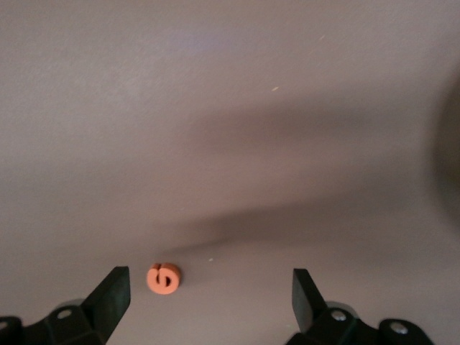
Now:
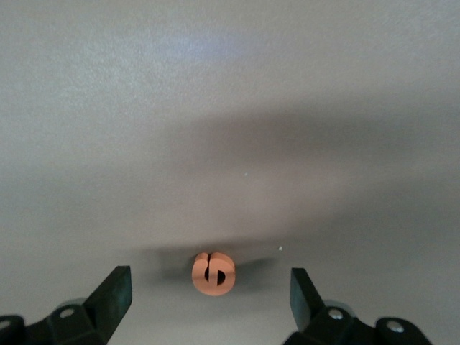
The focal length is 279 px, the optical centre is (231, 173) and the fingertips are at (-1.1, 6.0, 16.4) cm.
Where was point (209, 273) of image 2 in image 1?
[159, 278]
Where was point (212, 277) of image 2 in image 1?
[162, 281]
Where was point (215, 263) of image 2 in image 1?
[163, 271]
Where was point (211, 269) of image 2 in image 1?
[161, 276]
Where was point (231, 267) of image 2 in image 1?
[175, 274]
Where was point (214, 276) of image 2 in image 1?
[163, 280]
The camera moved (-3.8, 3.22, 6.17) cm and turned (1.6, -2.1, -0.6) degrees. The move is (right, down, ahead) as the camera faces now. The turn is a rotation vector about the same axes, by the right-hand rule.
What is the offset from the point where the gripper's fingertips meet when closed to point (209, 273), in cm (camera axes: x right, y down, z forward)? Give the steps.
Match in image 1: (159, 278)
Lens distortion: small
With the camera's turn undone = (159, 278) rotated by (-1.6, 2.1, 0.6) degrees = (168, 285)
Shift in x = 168 − 209 = -41 px
Pixels from centre = 168 − 231 = -63 px
Depth = (focal length × move right − pixels from centre × move ahead) ÷ shift = (279 × (-3.8) − (-63) × 6.17) ÷ (-41) = (-1060.2 − (-388.71)) ÷ (-41) = -671.49 ÷ (-41) = 16.4 cm
Right of the camera = (x − centre x) × depth ÷ focal length = (209 − 231) × 16.4 ÷ 279 = -1.3 cm
Down from the camera = (y − centre y) × depth ÷ focal length = (273 − 173) × 16.4 ÷ 279 = 5.9 cm
From the fingertips = (right, down, depth) − fingertips = (-1.3, 5.9, 16.4) − (-1.1, 6.0, 16.4) = (-0.2, -0.1, 0.0) cm
Between the fingers? yes
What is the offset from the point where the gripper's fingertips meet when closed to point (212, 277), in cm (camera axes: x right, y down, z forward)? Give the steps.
Match in image 1: (162, 281)
Lens distortion: small
With the camera's turn undone = (162, 281) rotated by (-1.6, 2.1, 0.6) degrees = (171, 288)
Shift in x = 171 − 212 = -41 px
Pixels from centre = 171 − 231 = -60 px
Depth = (focal length × move right − pixels from centre × move ahead) ÷ shift = (279 × (-3.8) − (-60) × 6.17) ÷ (-41) = (-1060.2 − (-370.2)) ÷ (-41) = -690 ÷ (-41) = 16.8 cm
Right of the camera = (x − centre x) × depth ÷ focal length = (212 − 231) × 16.8 ÷ 279 = -1.1 cm
Down from the camera = (y − centre y) × depth ÷ focal length = (277 − 173) × 16.8 ÷ 279 = 6.3 cm
From the fingertips = (right, down, depth) − fingertips = (-1.1, 6.3, 16.8) − (-1.1, 6.0, 16.4) = (0.0, 0.3, 0.4) cm
Between the fingers? yes
